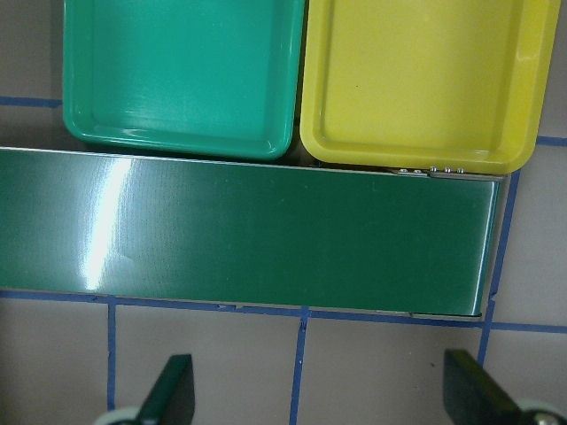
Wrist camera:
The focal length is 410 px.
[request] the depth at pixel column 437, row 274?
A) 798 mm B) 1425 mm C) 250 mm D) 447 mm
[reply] D
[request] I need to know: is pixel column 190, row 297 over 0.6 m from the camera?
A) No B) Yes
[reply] A
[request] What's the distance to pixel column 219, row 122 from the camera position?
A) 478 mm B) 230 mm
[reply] A
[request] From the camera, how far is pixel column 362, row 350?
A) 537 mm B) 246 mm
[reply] A
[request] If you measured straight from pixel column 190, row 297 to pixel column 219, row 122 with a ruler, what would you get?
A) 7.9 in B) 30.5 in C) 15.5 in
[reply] A
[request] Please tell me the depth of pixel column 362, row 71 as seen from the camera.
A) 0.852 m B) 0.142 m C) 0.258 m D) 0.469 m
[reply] D
